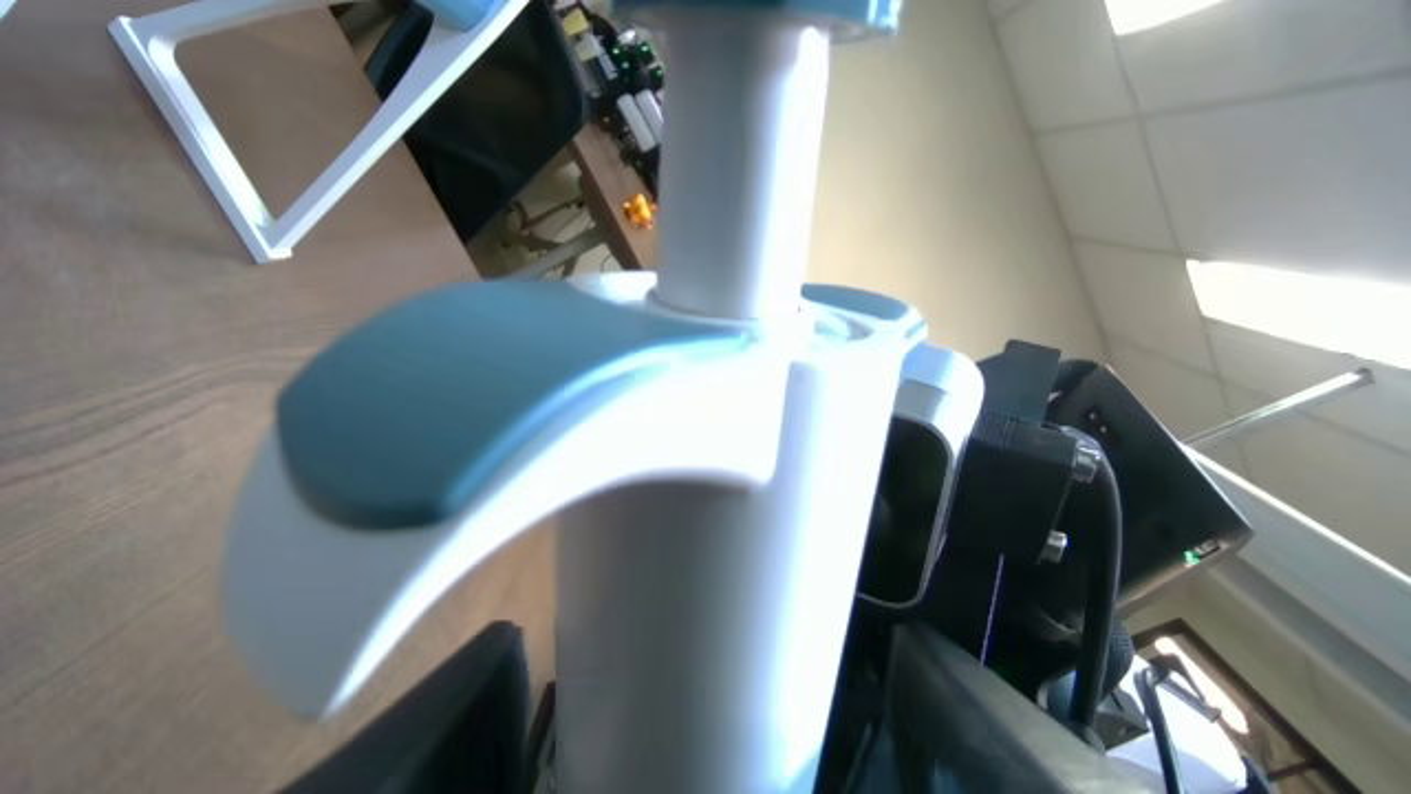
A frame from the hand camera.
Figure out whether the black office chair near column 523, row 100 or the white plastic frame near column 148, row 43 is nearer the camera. white plastic frame
